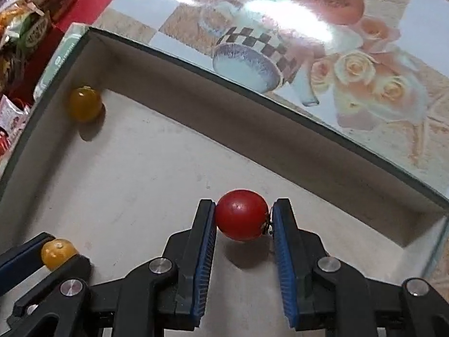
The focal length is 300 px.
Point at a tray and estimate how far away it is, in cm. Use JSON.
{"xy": [181, 134], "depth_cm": 15.6}
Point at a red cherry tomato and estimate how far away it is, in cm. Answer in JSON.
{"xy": [240, 211], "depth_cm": 11.4}
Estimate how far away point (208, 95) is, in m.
0.147
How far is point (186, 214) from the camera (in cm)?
14.4
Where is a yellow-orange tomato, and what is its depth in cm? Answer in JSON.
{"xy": [55, 252], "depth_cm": 12.8}
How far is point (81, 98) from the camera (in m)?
0.156
